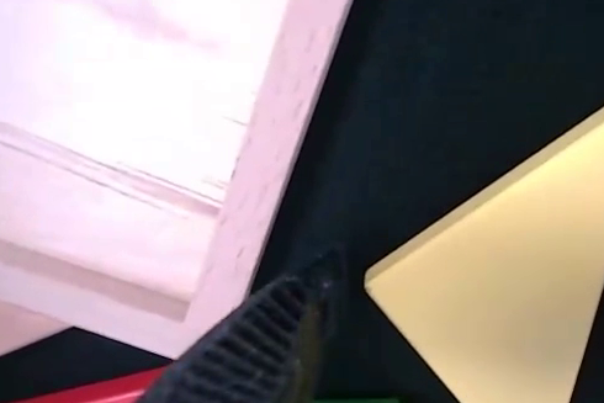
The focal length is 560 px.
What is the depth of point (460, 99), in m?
0.112
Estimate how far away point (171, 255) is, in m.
0.122
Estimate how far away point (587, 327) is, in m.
0.125
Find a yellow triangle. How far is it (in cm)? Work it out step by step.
Position in the image: (524, 276)
Opposite edges: (418, 235), (601, 289)
Size in pixels = sqrt((601 - 418)**2 + (289 - 235)**2) = 191 px
Actual size ~ 4.1 cm
Depth = focal length * actual size / size in pixels = 560 * 4.1 / 191 = 12.0 cm
